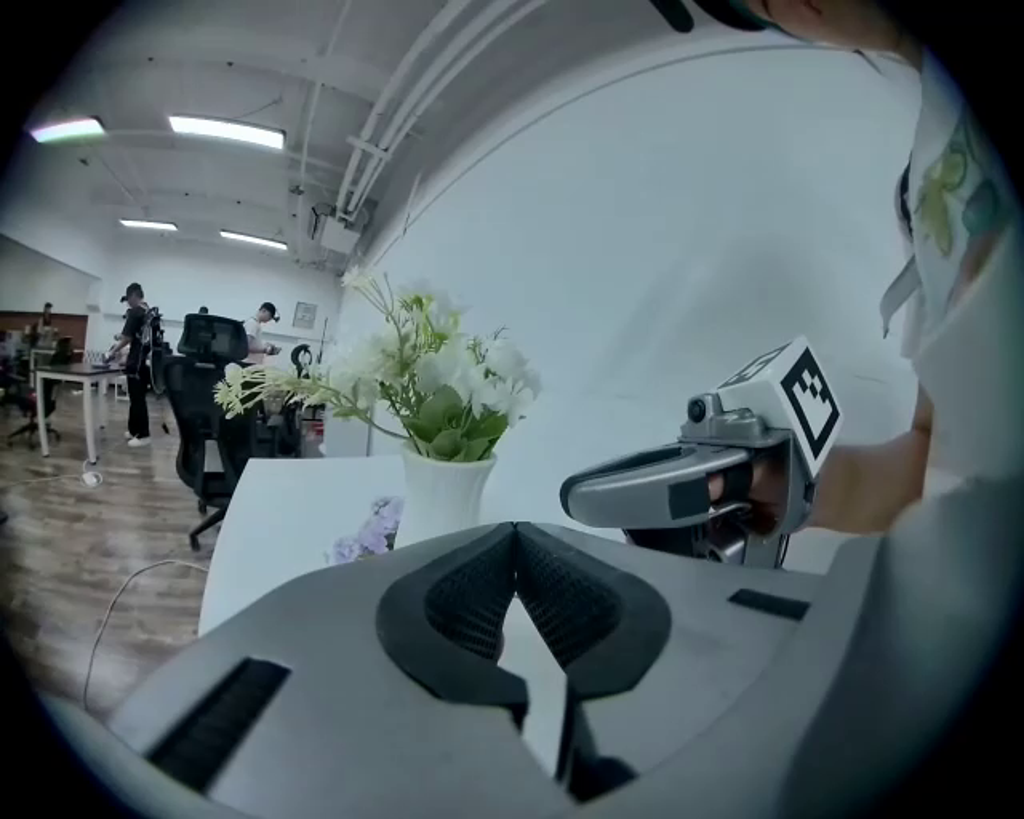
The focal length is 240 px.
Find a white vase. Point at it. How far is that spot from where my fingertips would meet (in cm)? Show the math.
Where the fingertips would meet: pixel (528, 519), depth ≈ 11.0 cm
White vase: pixel (444, 498), depth ≈ 18.2 cm
Ahead = object depth - fingertip depth = 18.2 - 11.0 = 7.2 cm
Right of the fingertips ≈ -6.2 cm
Down from the fingertips ≈ 1.9 cm
Distance = sqrt(ahead^2 + right^2 + down^2) = sqrt(7.2^2 + (-6.2)^2 + 1.9^2) = 9.7 cm
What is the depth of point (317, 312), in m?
4.473
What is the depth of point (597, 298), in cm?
49.0
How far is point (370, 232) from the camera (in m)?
3.106
